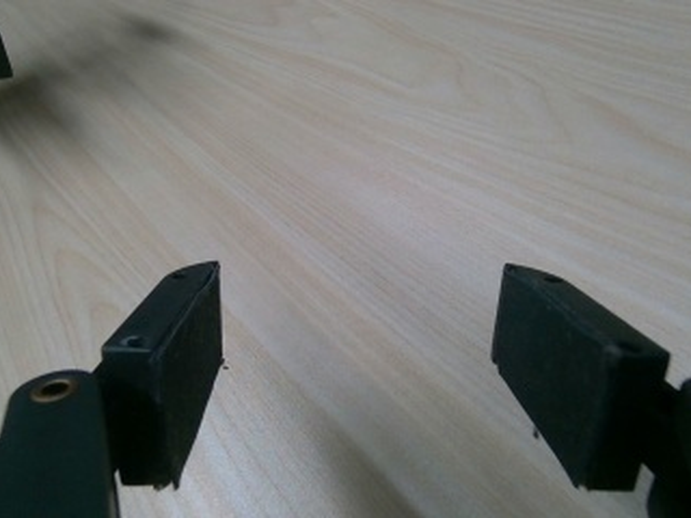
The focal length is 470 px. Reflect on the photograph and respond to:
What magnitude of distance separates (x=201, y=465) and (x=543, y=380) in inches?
3.81

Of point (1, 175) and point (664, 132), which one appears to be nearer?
point (664, 132)

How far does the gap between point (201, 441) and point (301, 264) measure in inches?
2.61

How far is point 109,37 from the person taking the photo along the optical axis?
1.048 feet

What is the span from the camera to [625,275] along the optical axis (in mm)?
140

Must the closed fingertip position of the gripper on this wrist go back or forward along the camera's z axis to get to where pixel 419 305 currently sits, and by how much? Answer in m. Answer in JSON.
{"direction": "forward", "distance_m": 0.035}

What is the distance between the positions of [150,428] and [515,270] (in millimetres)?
73

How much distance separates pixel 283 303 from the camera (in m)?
0.159

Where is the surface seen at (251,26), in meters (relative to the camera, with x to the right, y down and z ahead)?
(-0.057, -0.141, 0.280)

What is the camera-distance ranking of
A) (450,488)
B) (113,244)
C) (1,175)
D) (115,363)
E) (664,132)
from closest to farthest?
(115,363) < (450,488) < (664,132) < (113,244) < (1,175)

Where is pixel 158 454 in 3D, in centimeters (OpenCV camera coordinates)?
(-2.6, 2.7, 6.3)

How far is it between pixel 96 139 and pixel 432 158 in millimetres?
182

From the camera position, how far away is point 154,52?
290 mm

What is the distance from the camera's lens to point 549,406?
84mm

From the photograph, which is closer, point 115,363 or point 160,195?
point 115,363

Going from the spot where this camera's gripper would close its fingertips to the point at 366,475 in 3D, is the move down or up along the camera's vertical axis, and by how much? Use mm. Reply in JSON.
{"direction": "down", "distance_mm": 50}

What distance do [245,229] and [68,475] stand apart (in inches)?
5.61

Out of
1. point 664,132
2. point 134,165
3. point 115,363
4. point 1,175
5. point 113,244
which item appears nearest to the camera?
point 115,363

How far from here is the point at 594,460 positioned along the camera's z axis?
0.239ft

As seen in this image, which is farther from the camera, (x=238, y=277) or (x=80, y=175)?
(x=80, y=175)

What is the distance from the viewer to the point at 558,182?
165 mm

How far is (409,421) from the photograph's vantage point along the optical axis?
0.421 ft

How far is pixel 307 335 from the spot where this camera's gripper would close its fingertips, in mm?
43

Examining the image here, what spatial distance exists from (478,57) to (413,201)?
0.088 metres

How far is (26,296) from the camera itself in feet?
0.611

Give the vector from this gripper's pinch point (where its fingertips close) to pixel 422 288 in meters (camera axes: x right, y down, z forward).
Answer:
(0.023, 0.003, 0.039)

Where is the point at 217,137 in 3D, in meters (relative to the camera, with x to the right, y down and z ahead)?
(-0.062, -0.059, 0.223)
